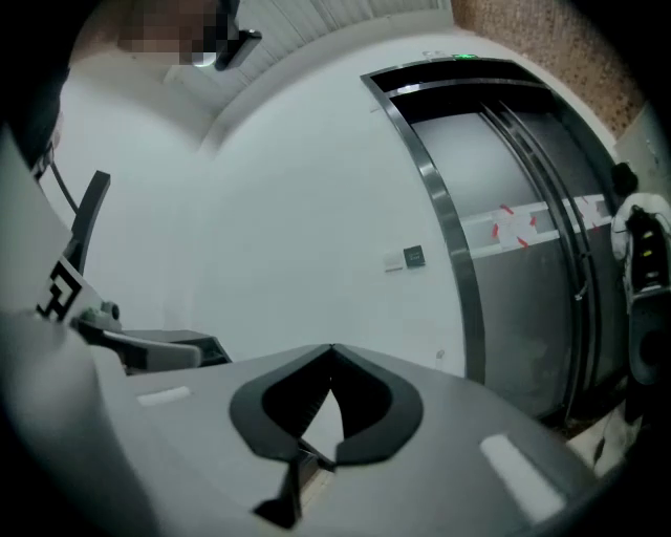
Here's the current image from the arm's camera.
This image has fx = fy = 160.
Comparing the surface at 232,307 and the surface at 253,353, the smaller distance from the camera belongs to the surface at 253,353.
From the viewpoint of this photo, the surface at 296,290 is 919 millimetres away.
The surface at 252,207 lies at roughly 1227 millimetres from the camera.
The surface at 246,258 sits 1150 millimetres from the camera.
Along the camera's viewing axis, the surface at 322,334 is 814 millimetres out.
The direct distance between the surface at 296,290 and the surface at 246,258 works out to 556 millimetres.
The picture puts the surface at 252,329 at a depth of 1029 millimetres.
